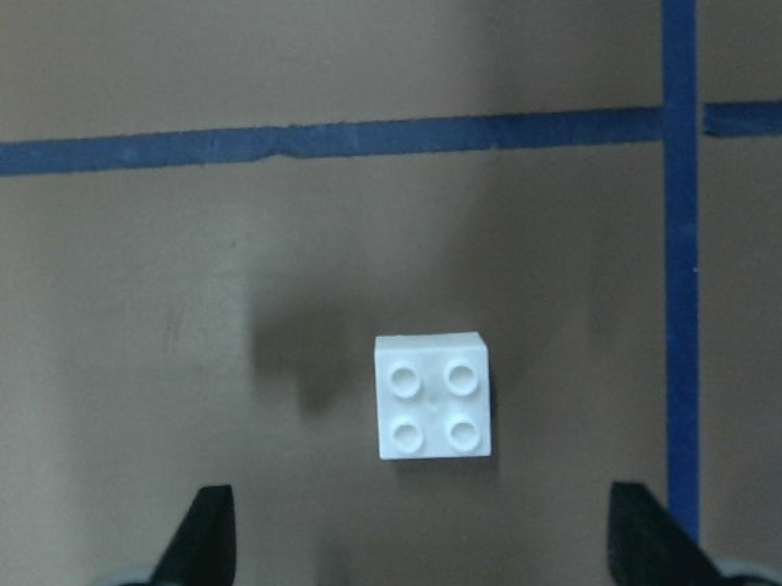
Robot self-check: advance 1 cm in gripper direction; still short of the block at (432, 378)? Yes or no? Answer: yes
Sideways distance, fingertips to the block at (432, 378)? Answer: right: 0.3 cm
For the tool to point directly at the block at (432, 378), does it move up or down in the camera picture? Answer: up
